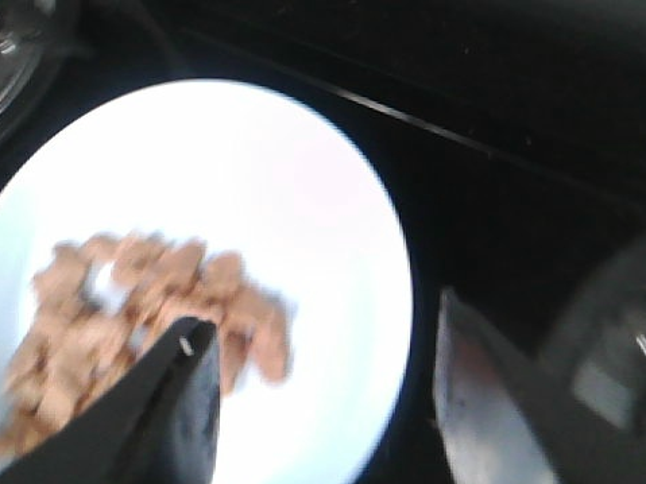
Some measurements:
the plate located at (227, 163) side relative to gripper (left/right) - Left
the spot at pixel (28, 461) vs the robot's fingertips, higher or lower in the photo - Lower
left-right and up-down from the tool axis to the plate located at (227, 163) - 4.1 cm to the left / 2.4 cm down
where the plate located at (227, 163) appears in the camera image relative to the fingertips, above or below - Above
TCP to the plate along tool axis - 17.5 cm
